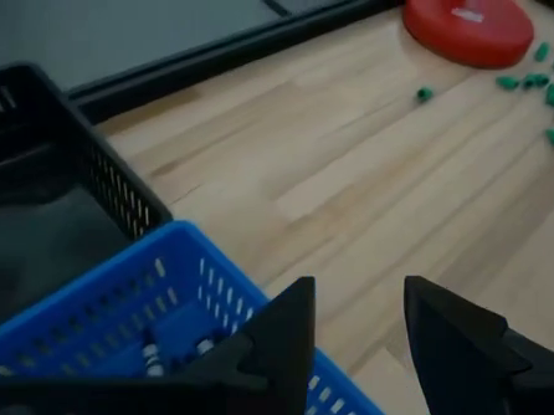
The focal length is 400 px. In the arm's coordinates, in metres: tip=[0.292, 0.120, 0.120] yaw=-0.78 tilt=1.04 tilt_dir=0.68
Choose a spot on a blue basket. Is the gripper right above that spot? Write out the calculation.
Blue basket: at (170, 285)
Spot straight below the gripper: (321, 381)
Gap right in the image ≈ -0.075 m
Gap up in the image ≈ 0.054 m
Image right, in the arm's axes = (cos(yaw), sin(yaw)) = (cos(-0.78), sin(-0.78)) = (0.711, -0.703)
Image up, in the arm's axes = (-sin(yaw), cos(yaw)) = (0.703, 0.711)
Move = gap right × image right + gap up × image up = -0.075 × (0.711, -0.703) + 0.054 × (0.703, 0.711) = (-0.015, 0.091) m
New position = tip + move = (0.292, 0.120) + (-0.015, 0.091) = (0.277, 0.211) m
Length of the move = √((-0.015)² + 0.091²) = 0.092 m
Lined up (within 0.02 m)? 0.092 ≥ 0.02, so no
